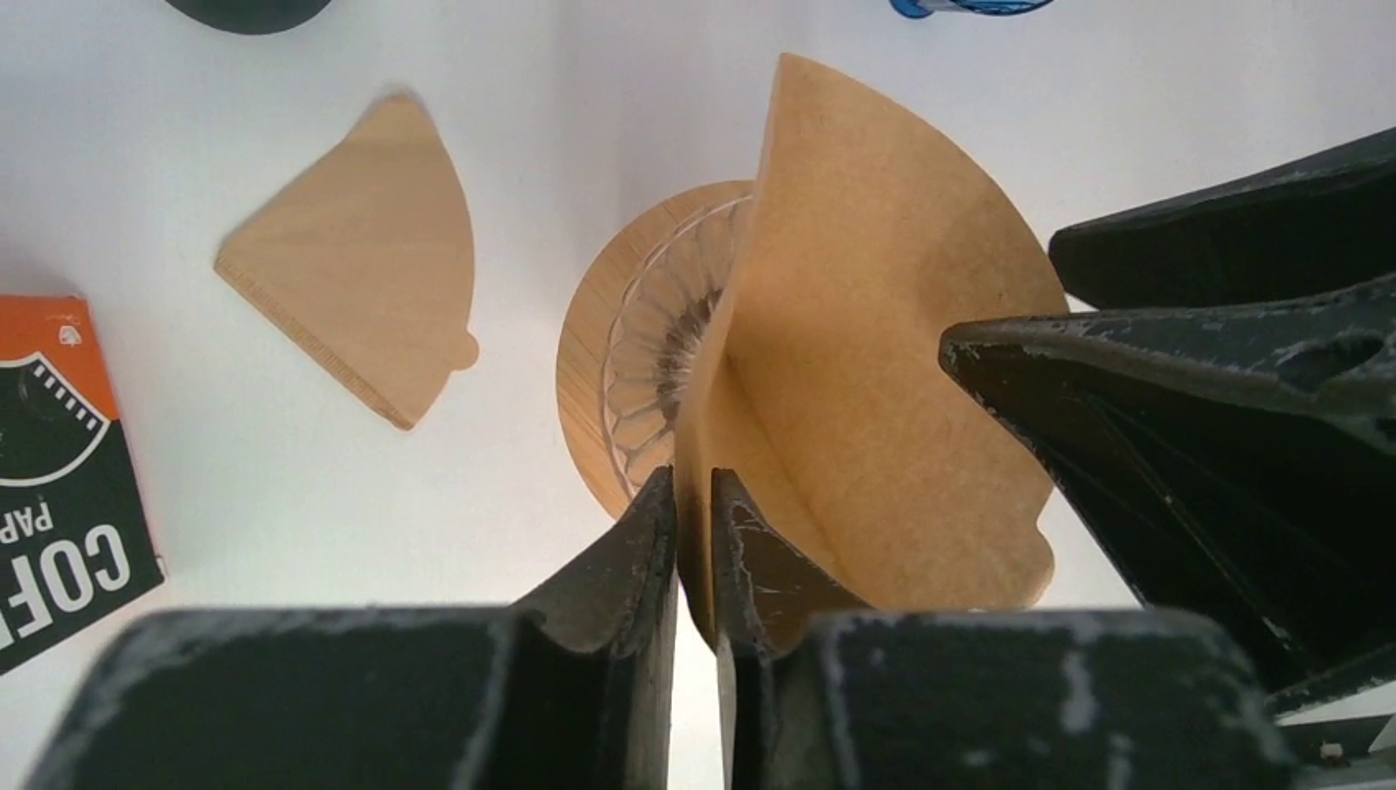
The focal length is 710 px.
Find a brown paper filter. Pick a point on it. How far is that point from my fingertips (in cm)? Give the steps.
Where the fingertips would meet: at (694, 482), depth ≈ 14.9 cm
Brown paper filter: at (351, 259), depth ≈ 32.7 cm
Forward = object depth - fingertip depth = 32.7 - 14.9 = 17.8 cm
Right of the fingertips ≈ -16.1 cm
Down from the fingertips ≈ -8.2 cm
Distance = sqrt(forward^2 + right^2 + down^2) = sqrt(17.8^2 + (-16.1)^2 + (-8.2)^2) = 25.4 cm
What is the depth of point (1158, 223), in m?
0.130
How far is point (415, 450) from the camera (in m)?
0.337
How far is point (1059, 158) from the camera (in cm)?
37.9
